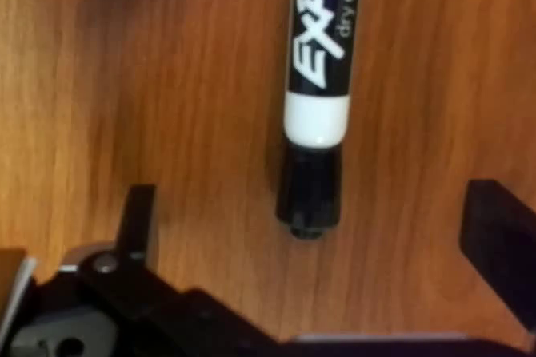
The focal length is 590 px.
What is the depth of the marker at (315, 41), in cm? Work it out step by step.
Real size ≈ 1.6 cm
Edge pixels: (289, 39), (352, 45)
Size in the image = √((352 − 289)² + (45 − 39)²) = 63 px
Distance from the camera = focal length × real size ÷ size in the image = 590 × 1.6 ÷ 63 = 15.0 cm
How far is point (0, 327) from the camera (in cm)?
9.5
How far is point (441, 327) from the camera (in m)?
0.187
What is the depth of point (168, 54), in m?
0.154
